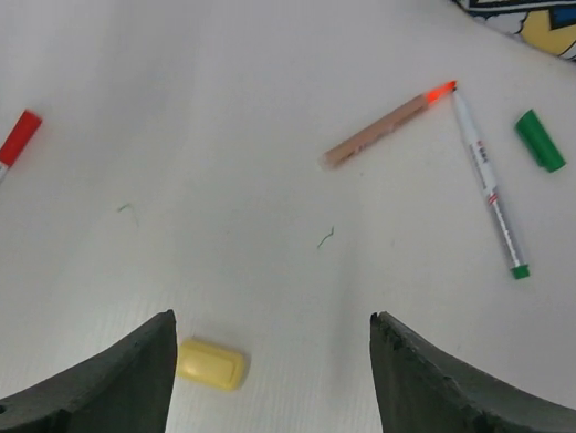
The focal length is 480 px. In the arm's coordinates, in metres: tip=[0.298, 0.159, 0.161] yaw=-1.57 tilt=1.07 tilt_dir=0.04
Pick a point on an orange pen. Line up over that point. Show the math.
Orange pen: pixel (411, 110)
Spot straight below the gripper: (291, 338)
Error right in the image ≈ 0.079 m
Error up in the image ≈ 0.147 m
Image right, in the arm's axes = (cos(yaw), sin(yaw)) = (cos(-1.57), sin(-1.57)) = (0.001, -1.000)
Image up, in the arm's axes = (-sin(yaw), cos(yaw)) = (1.000, 0.001)
Move = error right · image right + error up · image up = 0.079 · (0.001, -1.000) + 0.147 · (1.000, 0.001) = (0.147, -0.079) m
Goal = tip + move = (0.298, 0.159) + (0.147, -0.079) = (0.445, 0.080) m
Length of the move = √(0.147² + (-0.079)²) = 0.167 m
Lined up to begin with (within 0.02 m)? 0.167 ≥ 0.02, so no
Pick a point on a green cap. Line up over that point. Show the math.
Green cap: pixel (529, 126)
Spot straight below the gripper: (291, 338)
Error right in the image ≈ 0.152 m
Error up in the image ≈ 0.133 m
Image right, in the arm's axes = (cos(yaw), sin(yaw)) = (cos(-1.57), sin(-1.57)) = (0.001, -1.000)
Image up, in the arm's axes = (-sin(yaw), cos(yaw)) = (1.000, 0.001)
Move = error right · image right + error up · image up = 0.152 · (0.001, -1.000) + 0.133 · (1.000, 0.001) = (0.133, -0.152) m
Goal = tip + move = (0.298, 0.159) + (0.133, -0.152) = (0.431, 0.007) m
Length of the move = √(0.133² + (-0.152)²) = 0.202 m
Lined up to begin with (within 0.02 m)? 0.202 ≥ 0.02, so no
